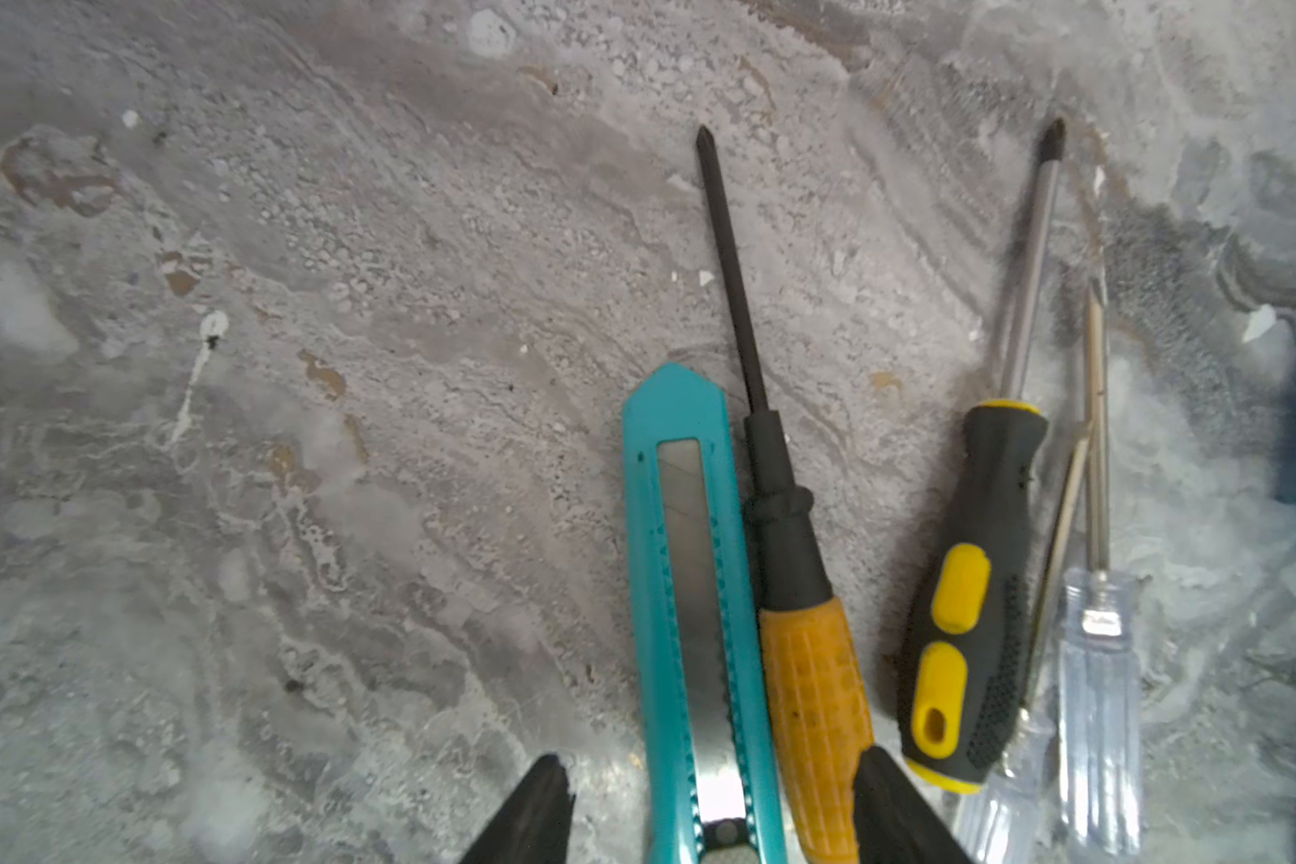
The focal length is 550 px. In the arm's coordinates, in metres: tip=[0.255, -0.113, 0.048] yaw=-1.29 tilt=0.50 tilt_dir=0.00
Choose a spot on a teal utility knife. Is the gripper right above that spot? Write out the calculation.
Teal utility knife: pixel (688, 601)
Going straight down, the gripper lands at: (685, 717)
Offset right in the picture ≈ 0.002 m
Offset up in the picture ≈ 0.023 m
Picture right, in the arm's axes = (cos(yaw), sin(yaw)) = (cos(-1.29), sin(-1.29)) = (0.277, -0.961)
Picture up, in the arm's axes = (-sin(yaw), cos(yaw)) = (0.961, 0.277)
Move = offset right × picture right + offset up × picture up = 0.002 × (0.277, -0.961) + 0.023 × (0.961, 0.277) = (0.023, 0.004) m
Goal = tip + move = (0.255, -0.113) + (0.023, 0.004) = (0.278, -0.109) m
Length of the move = √(0.023² + 0.004²) = 0.023 m
Lined up (within 0.02 m)? 0.023 ≥ 0.02, so no
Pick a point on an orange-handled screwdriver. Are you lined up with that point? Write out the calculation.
Orange-handled screwdriver: pixel (812, 710)
Going straight down, the gripper lands at: (685, 717)
Offset right in the picture ≈ 0.027 m
Offset up in the picture ≈ 0.003 m
Picture right, in the arm's axes = (cos(yaw), sin(yaw)) = (cos(-1.29), sin(-1.29)) = (0.277, -0.961)
Picture up, in the arm's axes = (-sin(yaw), cos(yaw)) = (0.961, 0.277)
Move = offset right × picture right + offset up × picture up = 0.027 × (0.277, -0.961) + 0.003 × (0.961, 0.277) = (0.010, -0.025) m
Goal = tip + move = (0.255, -0.113) + (0.010, -0.025) = (0.265, -0.138) m
Length of the move = √(0.010² + (-0.025)²) = 0.027 m
Lined up (within 0.02 m)? 0.027 ≥ 0.02, so no
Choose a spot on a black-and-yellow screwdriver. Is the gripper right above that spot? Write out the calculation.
Black-and-yellow screwdriver: pixel (972, 628)
Going straight down, the gripper lands at: (685, 717)
Offset right in the picture ≈ 0.063 m
Offset up in the picture ≈ 0.018 m
Picture right, in the arm's axes = (cos(yaw), sin(yaw)) = (cos(-1.29), sin(-1.29)) = (0.277, -0.961)
Picture up, in the arm's axes = (-sin(yaw), cos(yaw)) = (0.961, 0.277)
Move = offset right × picture right + offset up × picture up = 0.063 × (0.277, -0.961) + 0.018 × (0.961, 0.277) = (0.035, -0.056) m
Goal = tip + move = (0.255, -0.113) + (0.035, -0.056) = (0.290, -0.169) m
Length of the move = √(0.035² + (-0.056)²) = 0.066 m
Lined up (within 0.02 m)? 0.066 ≥ 0.02, so no
